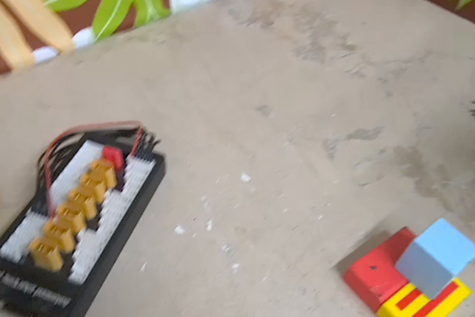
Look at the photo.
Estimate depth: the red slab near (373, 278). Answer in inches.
11 inches
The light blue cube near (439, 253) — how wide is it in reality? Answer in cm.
4 centimetres
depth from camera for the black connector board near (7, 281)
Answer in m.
0.24 metres
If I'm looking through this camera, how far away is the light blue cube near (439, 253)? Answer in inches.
10 inches
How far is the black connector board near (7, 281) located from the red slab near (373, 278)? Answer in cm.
22 centimetres
